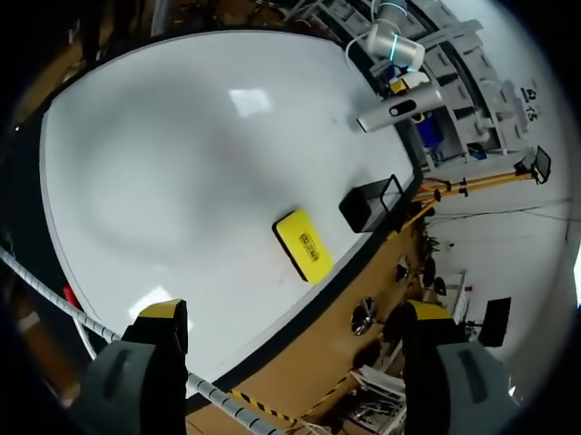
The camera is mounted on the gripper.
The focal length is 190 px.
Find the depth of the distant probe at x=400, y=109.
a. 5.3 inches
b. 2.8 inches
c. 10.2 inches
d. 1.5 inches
c.
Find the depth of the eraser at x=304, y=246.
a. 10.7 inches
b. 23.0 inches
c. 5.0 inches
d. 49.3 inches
a.
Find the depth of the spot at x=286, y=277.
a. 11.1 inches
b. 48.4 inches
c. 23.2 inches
a.
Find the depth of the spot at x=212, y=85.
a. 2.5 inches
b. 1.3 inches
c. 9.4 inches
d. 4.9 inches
c.
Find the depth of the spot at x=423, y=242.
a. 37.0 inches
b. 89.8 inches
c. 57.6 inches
b.
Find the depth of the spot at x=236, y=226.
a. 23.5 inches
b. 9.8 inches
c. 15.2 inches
b.
